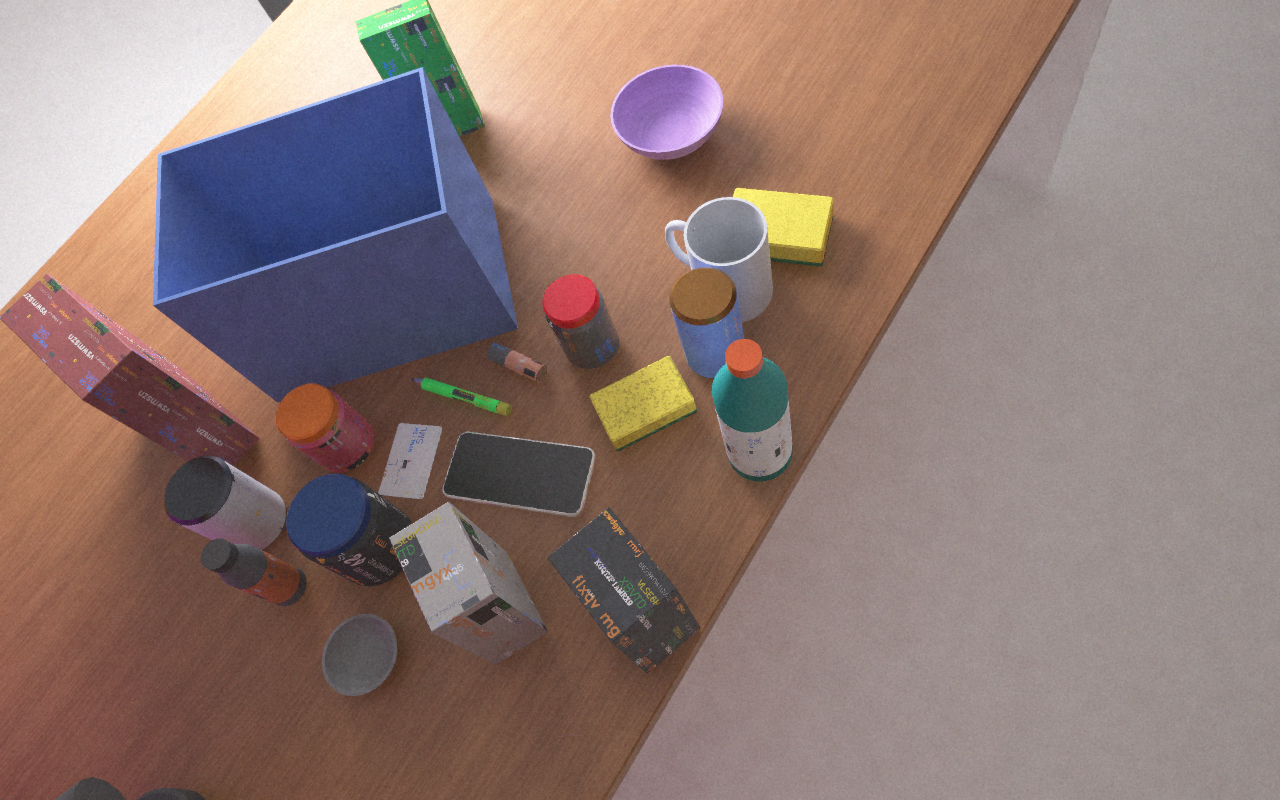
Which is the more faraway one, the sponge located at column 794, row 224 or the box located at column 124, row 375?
the sponge
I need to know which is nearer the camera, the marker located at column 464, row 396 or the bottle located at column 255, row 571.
the bottle
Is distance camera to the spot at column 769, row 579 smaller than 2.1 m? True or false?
true
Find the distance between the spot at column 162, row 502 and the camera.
1.018 m
